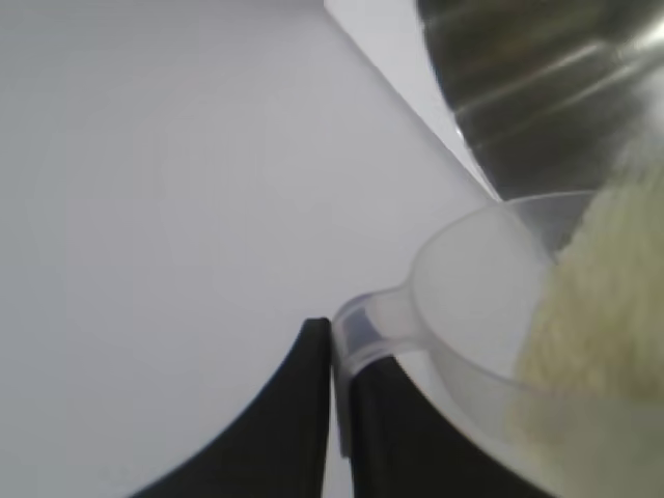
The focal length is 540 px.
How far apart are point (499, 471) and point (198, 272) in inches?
16.46

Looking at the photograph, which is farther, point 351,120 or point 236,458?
point 351,120

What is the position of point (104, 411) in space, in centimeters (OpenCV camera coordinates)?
(-18.1, 13.6, 41.7)

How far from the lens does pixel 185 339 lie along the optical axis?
44.4cm

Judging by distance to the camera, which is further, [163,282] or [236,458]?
[163,282]

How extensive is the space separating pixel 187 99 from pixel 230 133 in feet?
0.167

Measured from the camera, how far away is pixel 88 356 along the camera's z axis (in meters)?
0.425

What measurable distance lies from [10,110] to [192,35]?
0.565ft

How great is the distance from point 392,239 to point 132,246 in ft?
0.756

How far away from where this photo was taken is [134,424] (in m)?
0.419

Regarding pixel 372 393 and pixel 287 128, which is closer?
pixel 372 393

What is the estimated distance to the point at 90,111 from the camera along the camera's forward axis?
47.5cm

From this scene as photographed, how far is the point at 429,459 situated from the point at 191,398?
400 millimetres

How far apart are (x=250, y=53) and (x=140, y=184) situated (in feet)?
0.553

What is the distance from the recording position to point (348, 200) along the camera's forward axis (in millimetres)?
506

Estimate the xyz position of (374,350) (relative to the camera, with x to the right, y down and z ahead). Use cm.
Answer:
(0.7, 2.2, 10.3)

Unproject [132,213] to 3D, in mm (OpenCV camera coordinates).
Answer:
(-176, -19, 460)

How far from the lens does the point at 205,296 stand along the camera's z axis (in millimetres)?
456

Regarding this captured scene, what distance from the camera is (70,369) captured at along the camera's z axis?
41.9 centimetres

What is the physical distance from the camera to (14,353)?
41.4 cm

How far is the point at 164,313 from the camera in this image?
0.445 m
